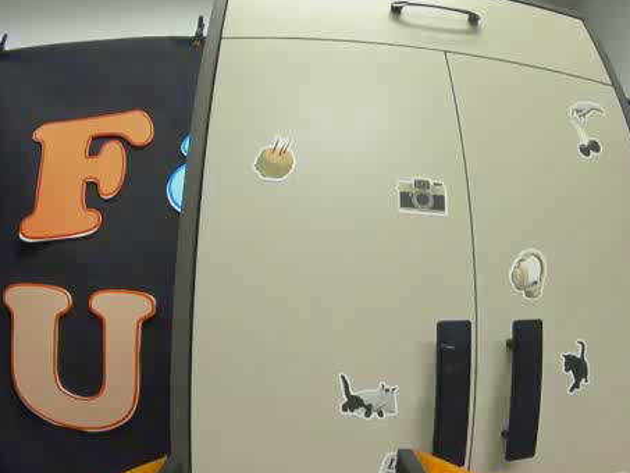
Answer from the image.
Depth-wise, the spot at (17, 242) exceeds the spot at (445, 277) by 362 millimeters.
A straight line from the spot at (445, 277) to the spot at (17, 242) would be 810 millimeters long.
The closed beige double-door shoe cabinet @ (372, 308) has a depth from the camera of 386 millimeters.
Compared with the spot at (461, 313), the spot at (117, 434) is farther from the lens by 322 millimeters.
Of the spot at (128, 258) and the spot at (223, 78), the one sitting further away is the spot at (128, 258).
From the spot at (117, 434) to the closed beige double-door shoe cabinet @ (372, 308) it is 643 millimeters.
